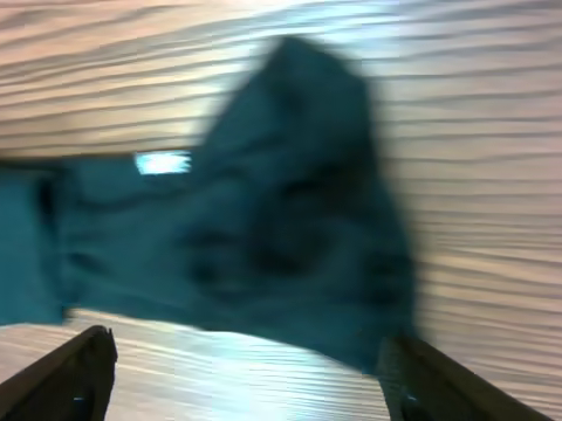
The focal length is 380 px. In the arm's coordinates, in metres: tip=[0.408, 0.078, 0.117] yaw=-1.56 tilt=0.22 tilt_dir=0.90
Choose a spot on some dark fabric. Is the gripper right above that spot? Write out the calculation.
Dark fabric: pixel (251, 246)
Where the gripper would land: (284, 209)
Error right in the image ≈ -0.018 m
Error up in the image ≈ -0.023 m
Image right, in the arm's axes = (cos(yaw), sin(yaw)) = (cos(-1.56), sin(-1.56)) = (0.011, -1.000)
Image up, in the arm's axes = (-sin(yaw), cos(yaw)) = (1.000, 0.011)
Move = error right × image right + error up × image up = -0.018 × (0.011, -1.000) + (-0.023) × (1.000, 0.011) = (-0.023, 0.018) m
New position = tip + move = (0.408, 0.078) + (-0.023, 0.018) = (0.385, 0.096) m
Length of the move = √((-0.023)² + 0.018²) = 0.029 m
Lined up (within 0.02 m)? 0.029 ≥ 0.02, so no
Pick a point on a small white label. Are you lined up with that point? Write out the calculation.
Small white label: pixel (162, 161)
Where the gripper would land: (284, 209)
Error right in the image ≈ -0.071 m
Error up in the image ≈ 0.023 m
Image right, in the arm's axes = (cos(yaw), sin(yaw)) = (cos(-1.56), sin(-1.56)) = (0.011, -1.000)
Image up, in the arm's axes = (-sin(yaw), cos(yaw)) = (1.000, 0.011)
Move = error right × image right + error up × image up = -0.071 × (0.011, -1.000) + 0.023 × (1.000, 0.011) = (0.022, 0.071) m
New position = tip + move = (0.408, 0.078) + (0.022, 0.071) = (0.430, 0.149) m
Length of the move = √(0.022² + 0.071²) = 0.074 m
Lined up (within 0.02 m)? 0.074 ≥ 0.02, so no
